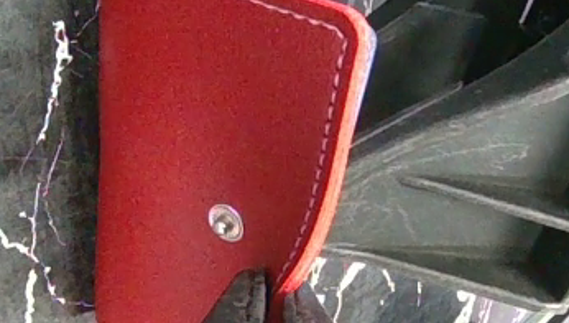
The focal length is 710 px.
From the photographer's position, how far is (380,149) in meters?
0.153

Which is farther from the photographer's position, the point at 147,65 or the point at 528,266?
the point at 528,266

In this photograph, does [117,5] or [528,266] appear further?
[528,266]

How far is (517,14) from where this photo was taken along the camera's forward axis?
19.6 cm

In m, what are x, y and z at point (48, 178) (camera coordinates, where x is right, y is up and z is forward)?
(-0.055, -0.004, 0.167)

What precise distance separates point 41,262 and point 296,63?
0.300 ft

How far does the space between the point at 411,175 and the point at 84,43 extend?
79 mm

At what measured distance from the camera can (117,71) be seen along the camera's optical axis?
153 millimetres

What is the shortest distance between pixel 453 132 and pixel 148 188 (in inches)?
2.65

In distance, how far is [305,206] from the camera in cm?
13.1

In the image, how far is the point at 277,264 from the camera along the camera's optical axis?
13.9cm

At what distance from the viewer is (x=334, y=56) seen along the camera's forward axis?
0.382 ft

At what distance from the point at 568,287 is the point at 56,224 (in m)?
0.126

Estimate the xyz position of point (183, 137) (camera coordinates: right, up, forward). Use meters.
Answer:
(-0.021, 0.005, 0.145)

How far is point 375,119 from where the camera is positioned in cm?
19.6

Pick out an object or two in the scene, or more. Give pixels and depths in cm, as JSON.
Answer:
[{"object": "round snap button", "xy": [224, 221], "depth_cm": 14.6}]

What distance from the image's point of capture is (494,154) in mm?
162
